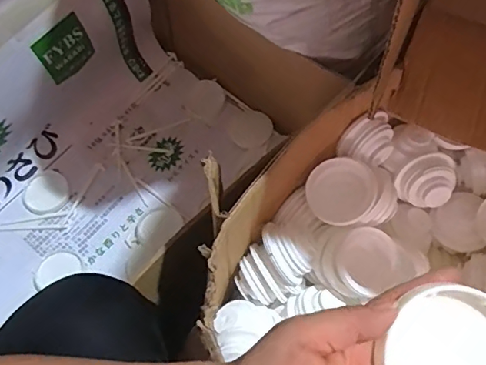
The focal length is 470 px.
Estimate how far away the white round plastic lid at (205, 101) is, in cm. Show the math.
Opposite edges: (214, 80), (196, 117)
True size ≈ 7.8 cm
Size in pixels = √((214 - 196)² + (117 - 80)²) = 41 px
Depth = focal length × true size / size in pixels = 470 × 7.8 / 41 = 89.4 cm
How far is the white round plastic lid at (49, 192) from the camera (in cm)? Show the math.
Opposite edges: (23, 194), (69, 194)
True size ≈ 8.4 cm
Size in pixels = 69 - 23 = 46 px
Depth = focal length × true size / size in pixels = 470 × 8.4 / 46 = 85.8 cm
